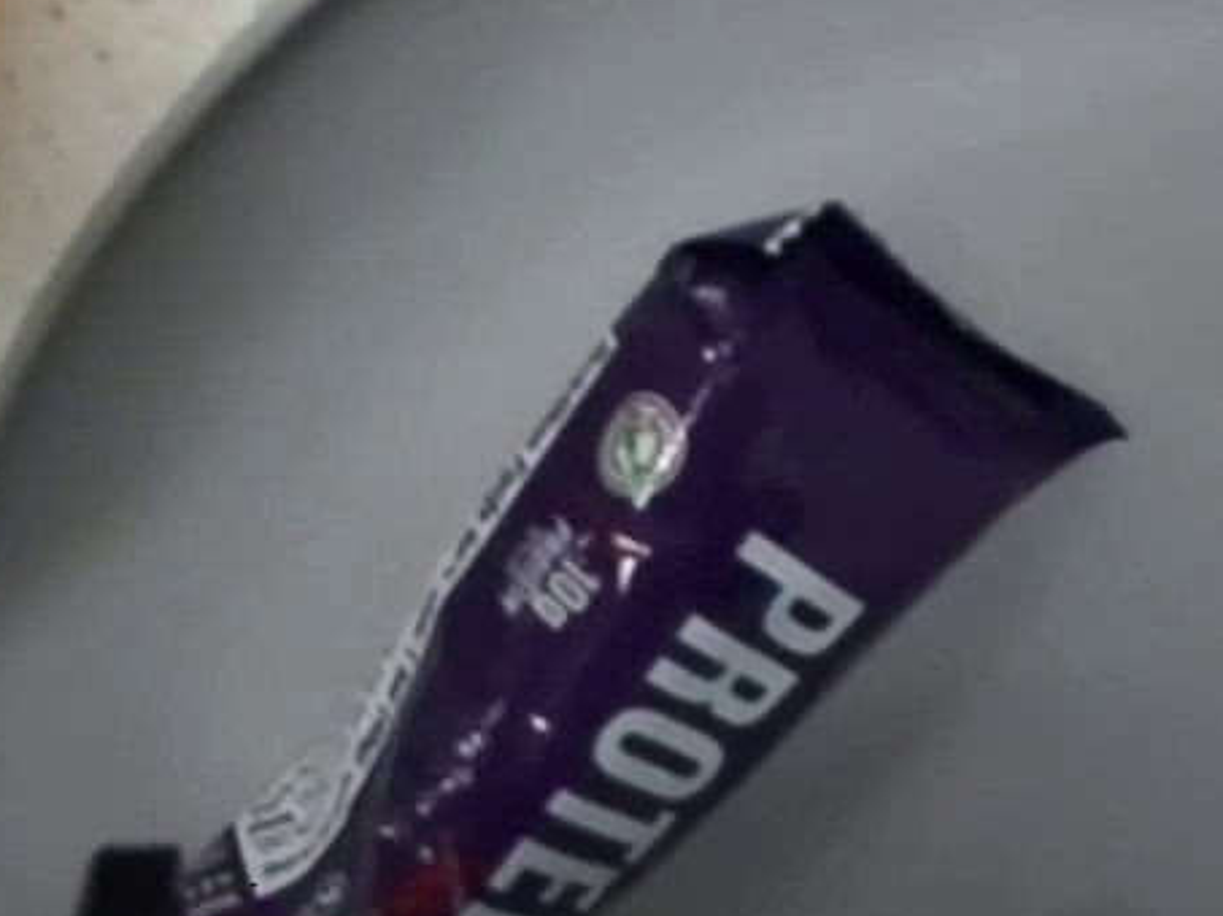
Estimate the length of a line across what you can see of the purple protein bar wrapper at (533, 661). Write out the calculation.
Actual size: about 3.5 cm
Opposite edges: (442, 564), (687, 823)
Size in the image = sqrt((687 - 442)^2 + (823 - 564)^2) = 357 px
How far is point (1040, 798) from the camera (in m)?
0.206
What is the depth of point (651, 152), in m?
0.191
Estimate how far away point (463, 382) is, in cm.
20.0
